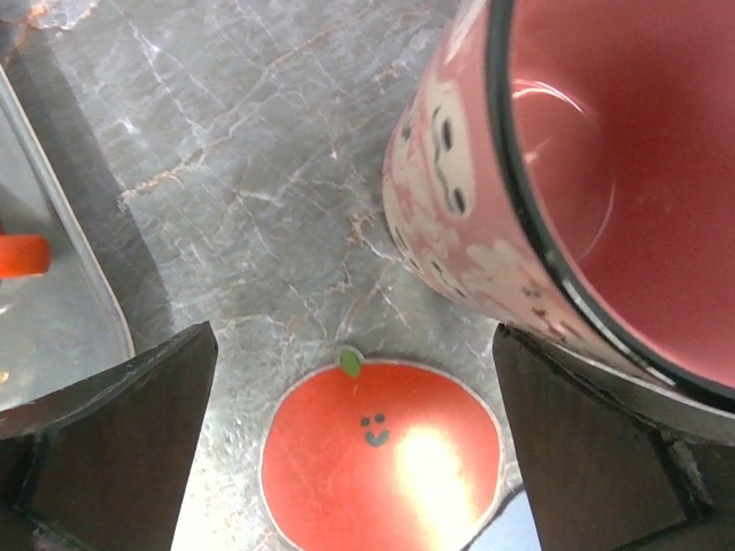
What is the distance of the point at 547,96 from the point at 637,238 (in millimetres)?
54

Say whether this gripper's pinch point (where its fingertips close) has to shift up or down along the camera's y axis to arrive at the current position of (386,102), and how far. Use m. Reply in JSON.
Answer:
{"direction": "up", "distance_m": 0.077}

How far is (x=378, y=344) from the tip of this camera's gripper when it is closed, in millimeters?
29

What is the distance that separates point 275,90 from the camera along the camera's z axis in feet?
0.56

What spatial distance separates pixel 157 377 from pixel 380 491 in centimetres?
10.4

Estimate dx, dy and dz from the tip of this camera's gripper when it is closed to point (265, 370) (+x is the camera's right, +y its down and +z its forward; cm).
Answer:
(-3.1, 1.6, 2.4)

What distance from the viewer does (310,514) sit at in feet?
0.58

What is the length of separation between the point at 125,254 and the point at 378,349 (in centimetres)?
9.3

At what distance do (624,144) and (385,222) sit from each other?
0.08 metres

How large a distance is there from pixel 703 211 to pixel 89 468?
5.85 inches

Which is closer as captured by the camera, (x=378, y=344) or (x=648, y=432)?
(x=648, y=432)

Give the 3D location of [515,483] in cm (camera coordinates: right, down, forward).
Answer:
(5.4, 7.7, 18.2)

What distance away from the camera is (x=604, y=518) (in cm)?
8.4

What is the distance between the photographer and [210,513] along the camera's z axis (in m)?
0.17

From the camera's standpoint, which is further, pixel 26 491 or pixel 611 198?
pixel 611 198

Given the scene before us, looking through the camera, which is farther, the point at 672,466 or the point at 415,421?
the point at 415,421

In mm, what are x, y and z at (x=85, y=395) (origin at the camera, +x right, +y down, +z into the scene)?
(-52, 22, 89)

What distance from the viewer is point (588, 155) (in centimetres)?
16.3

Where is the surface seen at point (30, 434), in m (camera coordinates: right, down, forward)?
(-0.047, 0.022, 0.068)

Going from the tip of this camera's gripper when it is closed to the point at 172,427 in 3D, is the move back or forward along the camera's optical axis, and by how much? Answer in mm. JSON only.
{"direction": "back", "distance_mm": 35}

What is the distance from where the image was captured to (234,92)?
0.551ft

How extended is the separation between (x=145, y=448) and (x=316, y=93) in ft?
0.41

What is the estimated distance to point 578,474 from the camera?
94mm

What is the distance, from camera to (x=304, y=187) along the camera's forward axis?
0.17 meters

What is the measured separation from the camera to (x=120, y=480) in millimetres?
89
